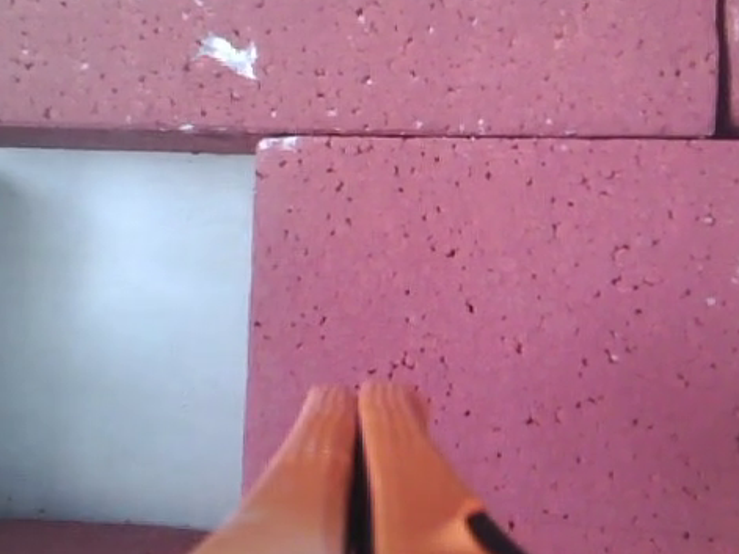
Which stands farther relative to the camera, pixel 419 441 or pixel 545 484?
pixel 545 484

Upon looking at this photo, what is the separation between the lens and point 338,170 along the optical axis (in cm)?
19.6

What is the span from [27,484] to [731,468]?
0.216 metres

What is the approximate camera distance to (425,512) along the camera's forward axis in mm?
82

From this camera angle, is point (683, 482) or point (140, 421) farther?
point (140, 421)

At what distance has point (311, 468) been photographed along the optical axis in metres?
0.090

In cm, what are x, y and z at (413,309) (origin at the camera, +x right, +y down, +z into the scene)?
(1.1, 0.8, 19.4)

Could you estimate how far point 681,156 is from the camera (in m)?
0.183

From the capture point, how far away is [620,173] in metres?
0.185

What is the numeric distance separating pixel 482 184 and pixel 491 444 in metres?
0.064

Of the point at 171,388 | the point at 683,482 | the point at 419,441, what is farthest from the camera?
the point at 171,388

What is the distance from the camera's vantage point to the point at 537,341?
18.9 centimetres

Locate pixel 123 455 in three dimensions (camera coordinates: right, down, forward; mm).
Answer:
(-81, 59, 260)

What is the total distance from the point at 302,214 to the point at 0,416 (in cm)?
14.3

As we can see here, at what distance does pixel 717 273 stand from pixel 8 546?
0.213 m

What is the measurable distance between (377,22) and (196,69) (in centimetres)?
4.9

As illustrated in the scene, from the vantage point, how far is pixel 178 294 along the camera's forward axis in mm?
256

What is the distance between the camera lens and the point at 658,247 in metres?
0.184

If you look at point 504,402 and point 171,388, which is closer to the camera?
point 504,402

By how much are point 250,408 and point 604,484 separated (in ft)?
0.291

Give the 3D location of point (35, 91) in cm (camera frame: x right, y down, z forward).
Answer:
(-9.1, -5.1, 21.0)

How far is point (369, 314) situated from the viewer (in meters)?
0.195

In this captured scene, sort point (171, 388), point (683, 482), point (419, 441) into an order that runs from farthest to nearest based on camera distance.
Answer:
point (171, 388), point (683, 482), point (419, 441)
